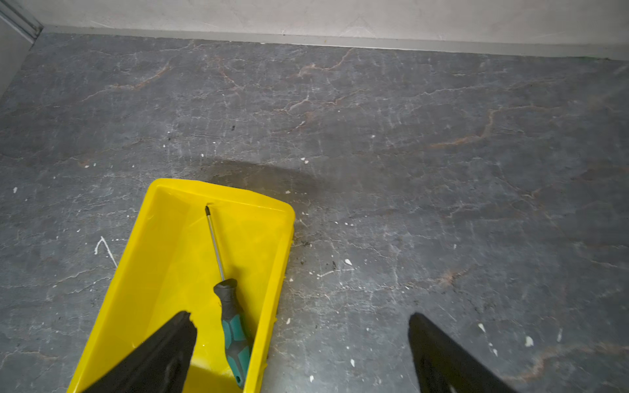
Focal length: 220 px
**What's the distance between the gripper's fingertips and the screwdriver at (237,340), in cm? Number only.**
19.7

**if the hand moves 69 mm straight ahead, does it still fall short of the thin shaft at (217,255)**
yes

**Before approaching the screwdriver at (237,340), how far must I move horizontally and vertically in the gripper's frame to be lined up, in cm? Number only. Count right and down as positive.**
[-8.0, 15.7]

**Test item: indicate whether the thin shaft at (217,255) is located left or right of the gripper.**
left

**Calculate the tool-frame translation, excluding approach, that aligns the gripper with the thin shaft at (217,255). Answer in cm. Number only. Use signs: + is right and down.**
[-12.3, 11.1]

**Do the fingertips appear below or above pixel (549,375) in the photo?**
above

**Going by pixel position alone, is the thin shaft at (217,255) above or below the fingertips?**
above

